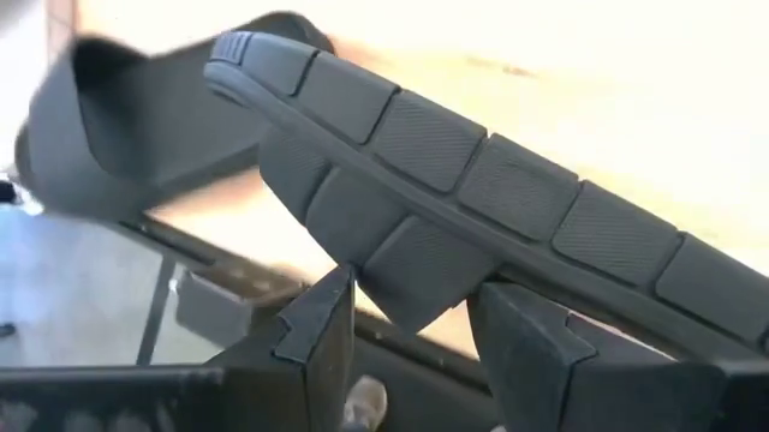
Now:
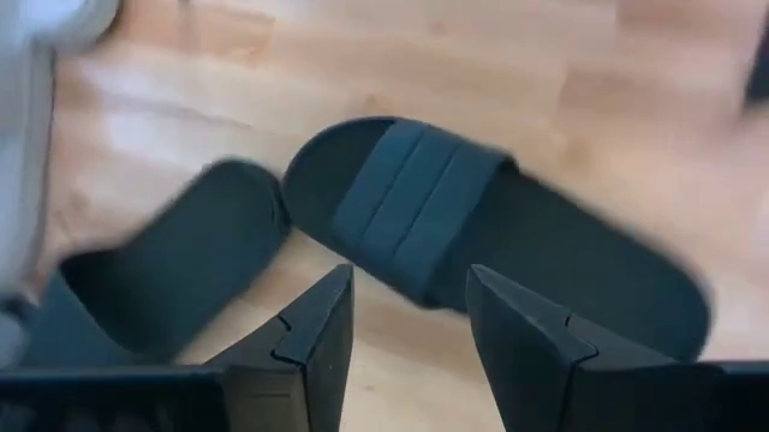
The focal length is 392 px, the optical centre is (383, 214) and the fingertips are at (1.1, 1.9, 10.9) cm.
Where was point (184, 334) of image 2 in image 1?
[175, 184]
